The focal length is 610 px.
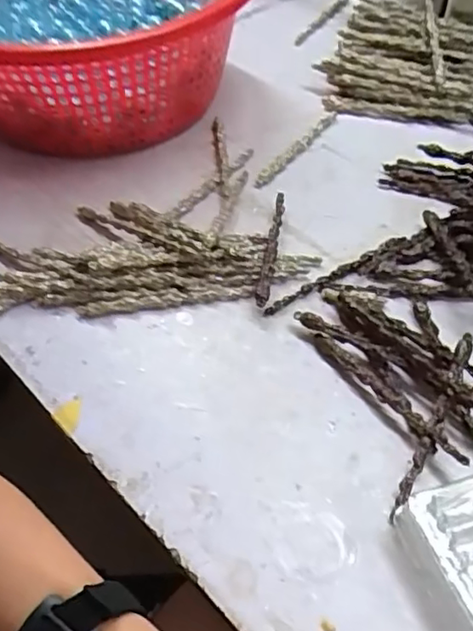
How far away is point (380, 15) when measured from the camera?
74.3cm

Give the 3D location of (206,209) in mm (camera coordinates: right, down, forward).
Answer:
(-29, -98, 597)

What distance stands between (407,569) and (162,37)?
469 millimetres

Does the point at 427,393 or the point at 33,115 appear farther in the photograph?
the point at 33,115

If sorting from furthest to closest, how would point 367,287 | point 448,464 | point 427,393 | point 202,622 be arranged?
point 367,287
point 427,393
point 448,464
point 202,622

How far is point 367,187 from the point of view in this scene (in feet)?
2.086

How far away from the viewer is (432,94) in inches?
27.57

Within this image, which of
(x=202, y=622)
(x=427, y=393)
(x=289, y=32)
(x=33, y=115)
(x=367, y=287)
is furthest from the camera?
(x=289, y=32)

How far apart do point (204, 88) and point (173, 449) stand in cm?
41.6

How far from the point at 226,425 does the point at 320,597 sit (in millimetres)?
135

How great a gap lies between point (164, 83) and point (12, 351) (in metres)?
0.312

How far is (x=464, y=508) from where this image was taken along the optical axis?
0.372 meters

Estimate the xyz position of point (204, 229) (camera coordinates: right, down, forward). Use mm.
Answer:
(-29, -75, 564)

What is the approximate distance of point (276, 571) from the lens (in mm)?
361

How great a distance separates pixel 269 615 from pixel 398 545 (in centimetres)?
9.2

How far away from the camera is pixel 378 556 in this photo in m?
0.367

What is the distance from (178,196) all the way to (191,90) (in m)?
0.119

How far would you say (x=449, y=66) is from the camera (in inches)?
28.22

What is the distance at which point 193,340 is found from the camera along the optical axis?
0.496m

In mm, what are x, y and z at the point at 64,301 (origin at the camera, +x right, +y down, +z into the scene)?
(-147, -11, 523)

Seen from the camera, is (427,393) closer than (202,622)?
No

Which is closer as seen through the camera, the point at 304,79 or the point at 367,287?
the point at 367,287

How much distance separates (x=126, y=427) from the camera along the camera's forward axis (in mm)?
436
